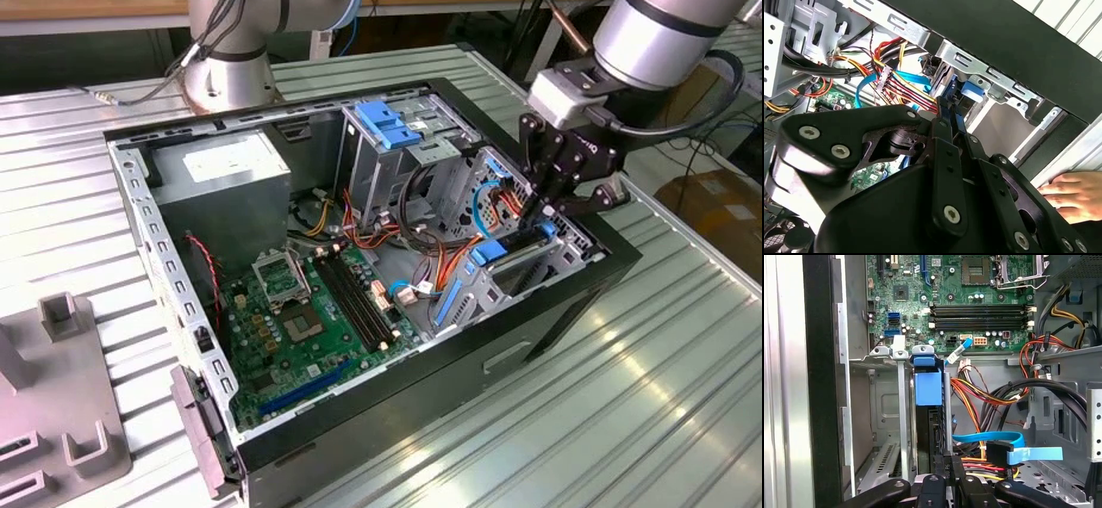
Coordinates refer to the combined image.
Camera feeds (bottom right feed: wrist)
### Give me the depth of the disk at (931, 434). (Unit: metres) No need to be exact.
0.17 m

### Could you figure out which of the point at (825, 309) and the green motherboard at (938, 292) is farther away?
the green motherboard at (938, 292)

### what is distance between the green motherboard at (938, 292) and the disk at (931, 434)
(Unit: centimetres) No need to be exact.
22 cm

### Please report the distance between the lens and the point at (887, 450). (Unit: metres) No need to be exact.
0.28 m

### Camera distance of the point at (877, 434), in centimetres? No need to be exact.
32 cm

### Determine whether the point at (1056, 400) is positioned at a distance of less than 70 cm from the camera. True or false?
true

